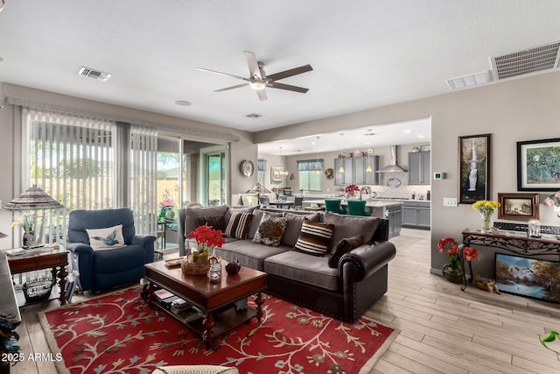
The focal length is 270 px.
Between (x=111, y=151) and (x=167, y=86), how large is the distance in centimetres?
176

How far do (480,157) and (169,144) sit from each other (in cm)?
550

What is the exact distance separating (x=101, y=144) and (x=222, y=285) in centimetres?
368

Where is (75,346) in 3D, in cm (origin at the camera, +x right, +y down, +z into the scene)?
(-172, 134, 229)

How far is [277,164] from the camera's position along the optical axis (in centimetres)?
1200

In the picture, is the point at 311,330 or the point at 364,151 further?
the point at 364,151

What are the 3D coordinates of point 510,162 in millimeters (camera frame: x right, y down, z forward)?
(3019, -321, 3564)

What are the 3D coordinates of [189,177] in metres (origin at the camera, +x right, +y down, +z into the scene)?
(-2.49, -0.26, 7.49)

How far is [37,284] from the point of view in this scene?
323cm

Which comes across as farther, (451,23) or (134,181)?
(134,181)

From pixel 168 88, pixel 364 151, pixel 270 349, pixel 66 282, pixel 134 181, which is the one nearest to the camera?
pixel 270 349

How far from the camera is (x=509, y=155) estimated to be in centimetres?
357

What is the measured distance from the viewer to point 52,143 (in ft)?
13.3

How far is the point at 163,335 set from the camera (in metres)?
2.44

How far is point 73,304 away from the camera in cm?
309

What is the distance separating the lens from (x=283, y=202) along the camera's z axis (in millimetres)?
7438

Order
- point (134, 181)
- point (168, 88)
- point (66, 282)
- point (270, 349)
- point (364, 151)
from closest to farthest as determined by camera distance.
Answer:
point (270, 349) → point (66, 282) → point (168, 88) → point (134, 181) → point (364, 151)

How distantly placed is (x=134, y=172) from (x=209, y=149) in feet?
7.71

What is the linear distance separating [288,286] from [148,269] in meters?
1.55

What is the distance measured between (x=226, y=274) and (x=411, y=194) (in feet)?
26.0

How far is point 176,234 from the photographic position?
5.82 metres

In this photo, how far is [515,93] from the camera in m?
3.51

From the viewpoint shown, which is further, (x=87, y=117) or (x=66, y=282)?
(x=87, y=117)
